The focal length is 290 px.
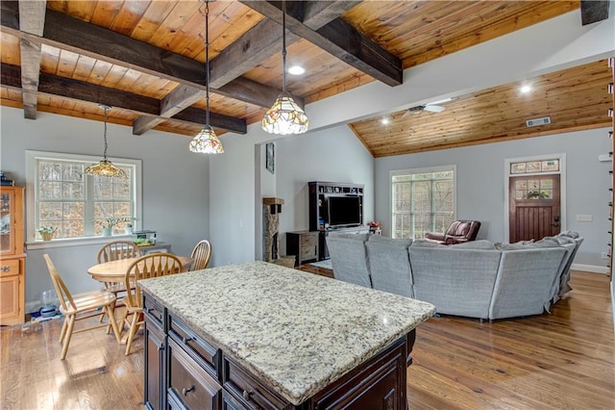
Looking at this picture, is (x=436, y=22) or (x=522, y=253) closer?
(x=436, y=22)

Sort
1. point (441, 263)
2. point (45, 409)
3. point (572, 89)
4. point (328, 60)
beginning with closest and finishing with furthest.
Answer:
1. point (45, 409)
2. point (328, 60)
3. point (441, 263)
4. point (572, 89)

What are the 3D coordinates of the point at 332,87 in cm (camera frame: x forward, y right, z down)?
(356, 30, -144)

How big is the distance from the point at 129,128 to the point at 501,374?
5.91 m

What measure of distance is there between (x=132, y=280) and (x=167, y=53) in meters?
2.28

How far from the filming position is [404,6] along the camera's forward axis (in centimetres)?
210

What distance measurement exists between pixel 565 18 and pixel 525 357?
280cm

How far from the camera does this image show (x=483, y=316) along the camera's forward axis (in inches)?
134

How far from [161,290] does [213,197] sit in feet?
14.0

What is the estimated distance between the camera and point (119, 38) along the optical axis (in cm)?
238

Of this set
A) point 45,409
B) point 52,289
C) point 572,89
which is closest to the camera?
point 45,409

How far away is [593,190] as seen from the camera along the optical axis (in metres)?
5.63

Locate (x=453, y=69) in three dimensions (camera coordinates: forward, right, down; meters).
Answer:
(2.70, 1.35, -1.25)

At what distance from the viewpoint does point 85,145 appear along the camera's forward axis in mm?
4547

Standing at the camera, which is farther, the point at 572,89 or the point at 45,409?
the point at 572,89

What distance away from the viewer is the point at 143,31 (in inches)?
93.1

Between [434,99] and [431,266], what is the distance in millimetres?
1901

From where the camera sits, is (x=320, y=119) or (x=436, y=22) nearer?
(x=436, y=22)

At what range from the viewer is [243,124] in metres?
4.88

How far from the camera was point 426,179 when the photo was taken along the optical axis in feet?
26.7

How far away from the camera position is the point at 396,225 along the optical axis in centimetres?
875

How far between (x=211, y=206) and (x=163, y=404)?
4.51 metres

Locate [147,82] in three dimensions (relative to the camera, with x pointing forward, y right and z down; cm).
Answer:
(338, -186, -142)
